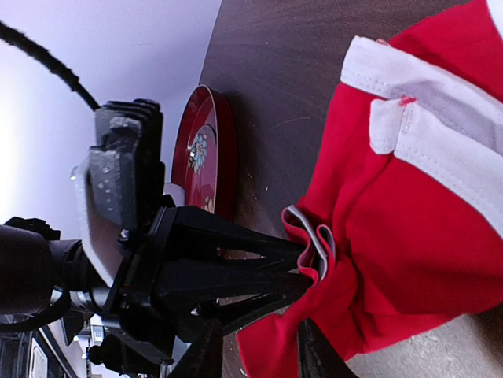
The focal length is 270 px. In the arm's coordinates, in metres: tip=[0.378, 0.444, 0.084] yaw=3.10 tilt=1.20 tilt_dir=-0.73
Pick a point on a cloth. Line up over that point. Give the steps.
Cloth: at (418, 264)
Going straight down, the gripper lands at: (341, 313)
Gap right in the picture: about 0.036 m
Gap up in the picture: about 0.023 m
Picture right, in the arm's axes = (cos(yaw), sin(yaw)) = (cos(3.10), sin(3.10)) = (-0.999, 0.042)
Picture up, in the arm's axes = (-sin(yaw), cos(yaw)) = (-0.042, -0.999)
Move = gap right * picture right + gap up * picture up = 0.036 * (-0.999, 0.042) + 0.023 * (-0.042, -0.999) = (-0.037, -0.021) m
Goal = tip + move = (0.378, 0.444) + (-0.037, -0.021) = (0.341, 0.423) m
Distance to move = sqrt((-0.037)^2 + (-0.021)^2) = 0.043 m
Lined up before moving (within 0.02 m)? 0.043 >= 0.02, so no
